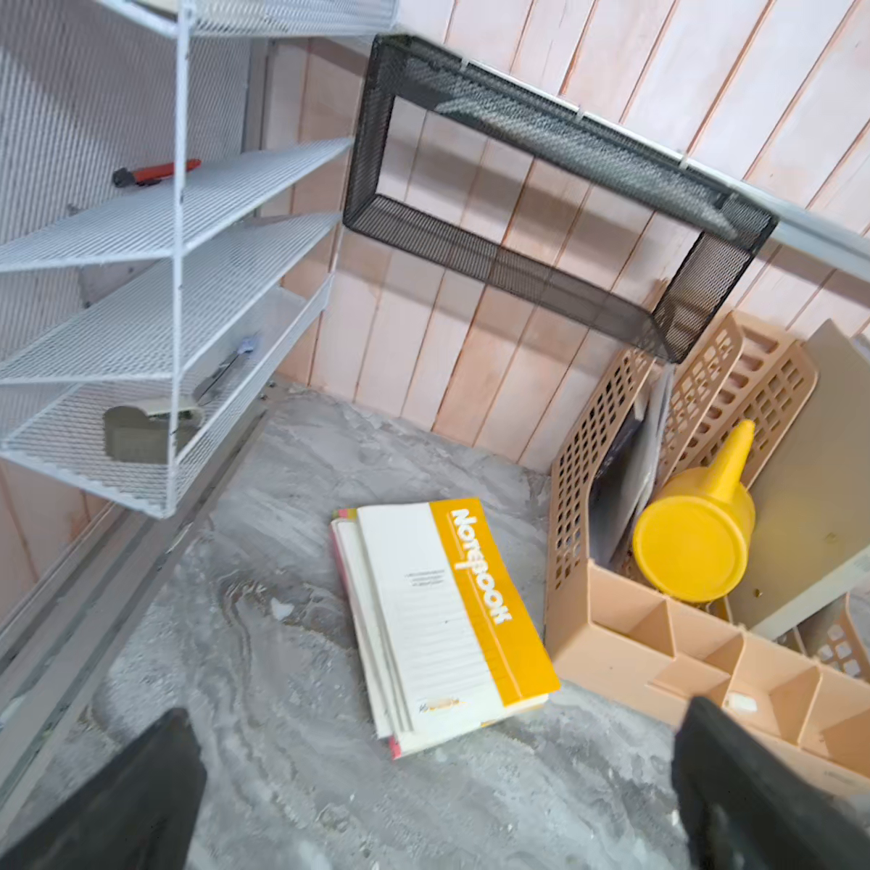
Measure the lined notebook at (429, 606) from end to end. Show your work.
Real span ≈ 19.8 cm
Opposite edges: (392, 505), (475, 728)
Apparent span = √((475 − 392)² + (728 − 505)²) = 238 px
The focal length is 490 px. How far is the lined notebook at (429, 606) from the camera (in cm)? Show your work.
Distance from the camera = focal length × real span ÷ apparent span = 490 × 19.8 ÷ 238 = 40.8 cm
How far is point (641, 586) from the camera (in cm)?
45.9
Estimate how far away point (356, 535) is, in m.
0.47
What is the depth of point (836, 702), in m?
0.49
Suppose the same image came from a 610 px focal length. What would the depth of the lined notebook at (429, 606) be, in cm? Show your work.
Distance from the camera = focal length × real span ÷ apparent span = 610 × 19.8 ÷ 238 = 50.7 cm
